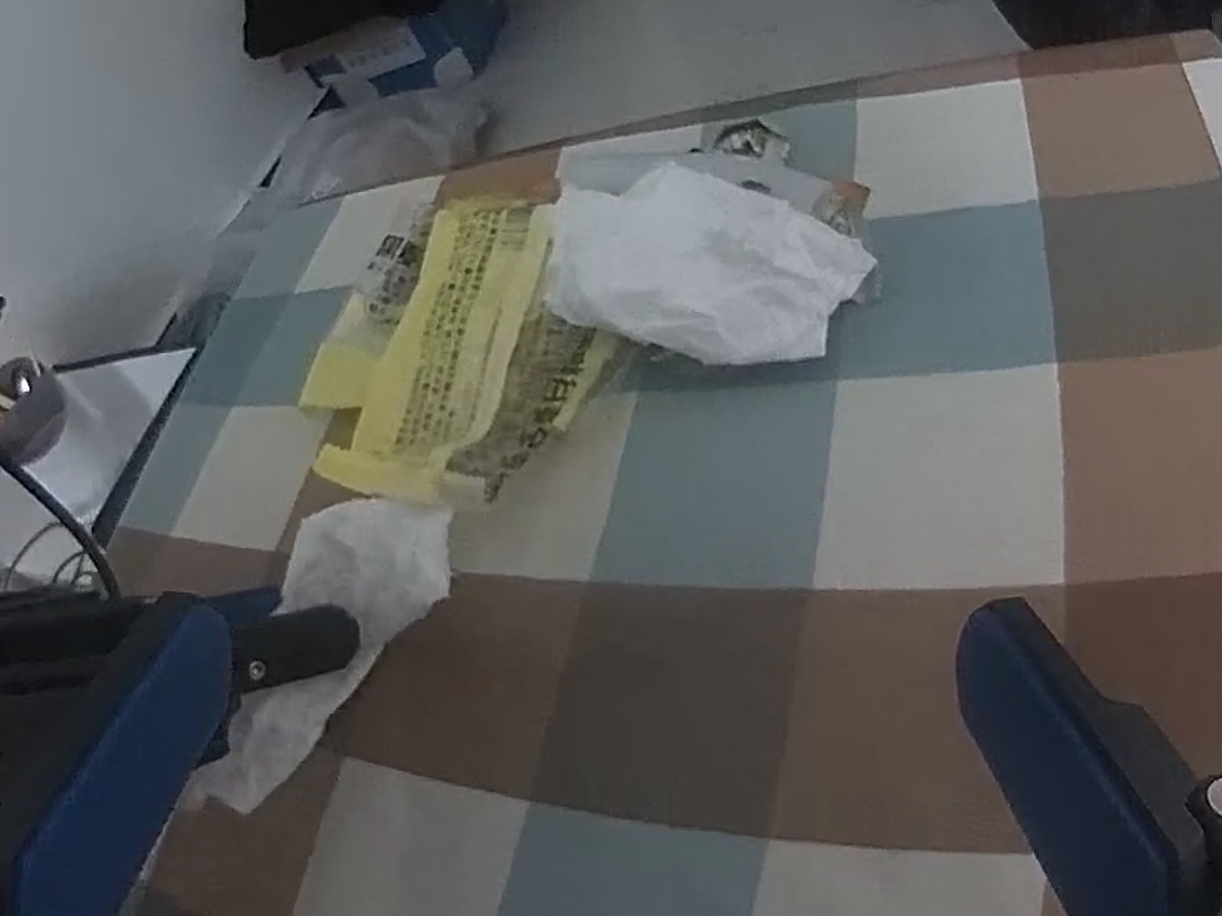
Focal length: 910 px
> In the picture, would the tissue be moved right or left to get to the wrappers?
Left
> The box located at (449, 36) is the target. Which way does the tissue have to move in the image to reach it, right or left?
Left
> Is the tissue narrow enough for the jaws at an opening of 24 mm? Yes or no?
No
